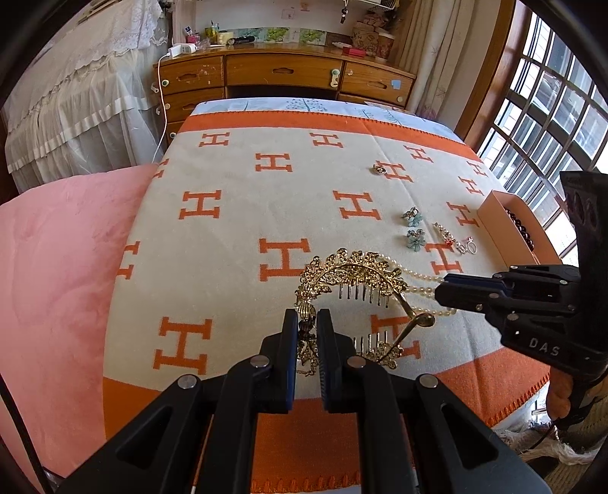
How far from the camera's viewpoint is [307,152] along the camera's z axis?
308 mm

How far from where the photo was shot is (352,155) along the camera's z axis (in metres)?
0.316

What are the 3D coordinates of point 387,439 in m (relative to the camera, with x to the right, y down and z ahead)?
(0.022, 0.047, 0.044)

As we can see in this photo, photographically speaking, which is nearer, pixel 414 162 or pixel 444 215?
pixel 444 215

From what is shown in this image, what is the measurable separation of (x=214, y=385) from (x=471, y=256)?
0.979ft

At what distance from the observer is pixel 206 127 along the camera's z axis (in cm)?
33.5

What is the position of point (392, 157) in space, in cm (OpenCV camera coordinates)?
(14.5, -16.2, 33.2)

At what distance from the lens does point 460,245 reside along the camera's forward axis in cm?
24.3

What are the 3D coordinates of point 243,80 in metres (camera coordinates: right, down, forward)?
(-0.256, -0.767, 0.771)

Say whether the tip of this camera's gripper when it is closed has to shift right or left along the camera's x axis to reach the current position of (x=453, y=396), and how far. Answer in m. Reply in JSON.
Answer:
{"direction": "right", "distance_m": 0.050}

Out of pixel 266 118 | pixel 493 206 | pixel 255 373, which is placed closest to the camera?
pixel 255 373

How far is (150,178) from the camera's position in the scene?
44.1 cm

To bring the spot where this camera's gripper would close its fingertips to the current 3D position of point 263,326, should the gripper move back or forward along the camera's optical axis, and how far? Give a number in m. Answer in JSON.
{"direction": "forward", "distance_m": 0.043}

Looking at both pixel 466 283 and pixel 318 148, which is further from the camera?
pixel 318 148

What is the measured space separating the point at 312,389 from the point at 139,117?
4.106 feet

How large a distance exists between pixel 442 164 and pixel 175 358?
0.484m

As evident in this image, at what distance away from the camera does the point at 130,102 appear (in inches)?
26.09

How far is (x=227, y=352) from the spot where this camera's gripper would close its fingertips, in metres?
0.073

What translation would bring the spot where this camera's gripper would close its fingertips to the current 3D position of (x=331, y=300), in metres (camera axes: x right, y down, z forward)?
(0.024, 0.001, 0.061)

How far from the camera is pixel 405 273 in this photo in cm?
21.3

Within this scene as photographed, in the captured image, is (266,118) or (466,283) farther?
(266,118)

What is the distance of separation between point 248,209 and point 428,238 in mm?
204

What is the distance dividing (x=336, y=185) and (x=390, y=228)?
84 mm

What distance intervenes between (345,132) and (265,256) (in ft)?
0.936

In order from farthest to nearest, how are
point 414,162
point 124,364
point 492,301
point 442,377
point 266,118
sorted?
point 266,118
point 414,162
point 442,377
point 124,364
point 492,301

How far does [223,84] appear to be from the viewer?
2.518ft

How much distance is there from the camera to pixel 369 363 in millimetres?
77
